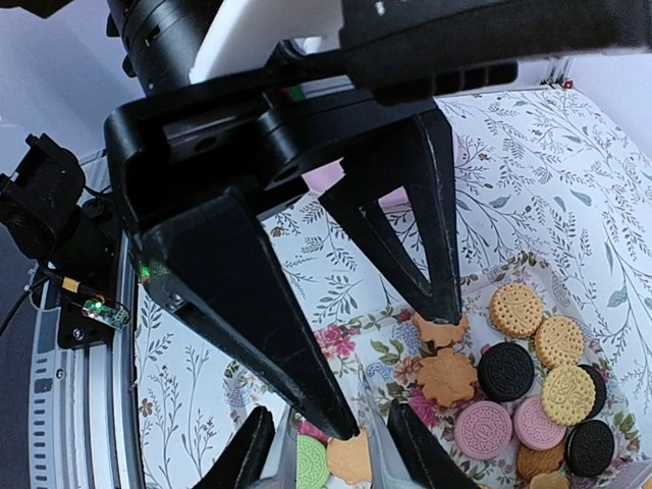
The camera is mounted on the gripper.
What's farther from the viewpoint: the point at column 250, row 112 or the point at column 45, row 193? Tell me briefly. I think the point at column 45, row 193.
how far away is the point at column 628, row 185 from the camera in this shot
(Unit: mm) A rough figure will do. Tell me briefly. 335 mm from the camera.
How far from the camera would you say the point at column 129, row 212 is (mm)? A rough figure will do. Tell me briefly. 72 mm.
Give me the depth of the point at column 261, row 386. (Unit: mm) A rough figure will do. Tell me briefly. Roughly 247 mm.
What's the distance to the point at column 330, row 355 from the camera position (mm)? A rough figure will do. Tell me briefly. 259 mm from the camera.
